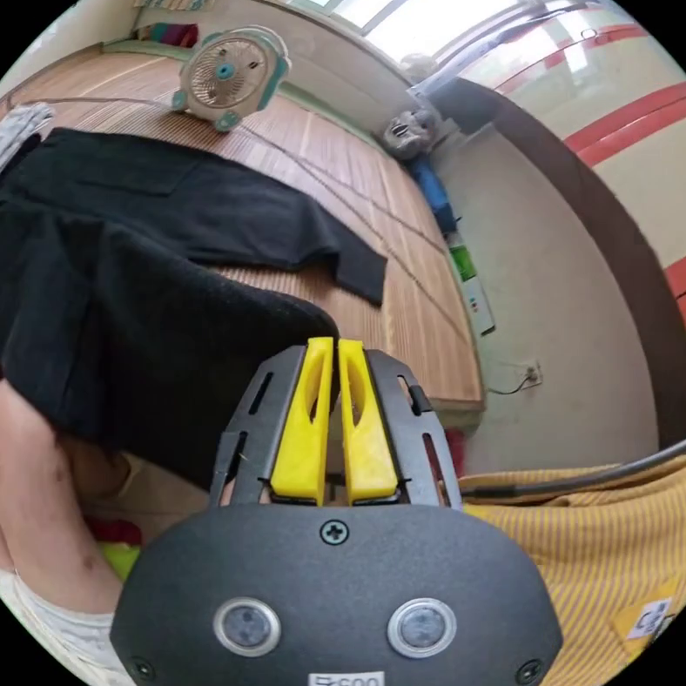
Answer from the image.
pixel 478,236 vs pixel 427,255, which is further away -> Pixel 478,236 is farther.
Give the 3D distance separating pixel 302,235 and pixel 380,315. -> 25.6 cm or so.
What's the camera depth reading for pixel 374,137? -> 125.8 cm.
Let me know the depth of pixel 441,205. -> Approximately 113.7 cm.
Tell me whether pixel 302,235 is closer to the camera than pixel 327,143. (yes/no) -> Yes.
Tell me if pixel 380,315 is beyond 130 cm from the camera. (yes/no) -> No.
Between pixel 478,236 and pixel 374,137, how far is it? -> My estimate is 92.2 cm.
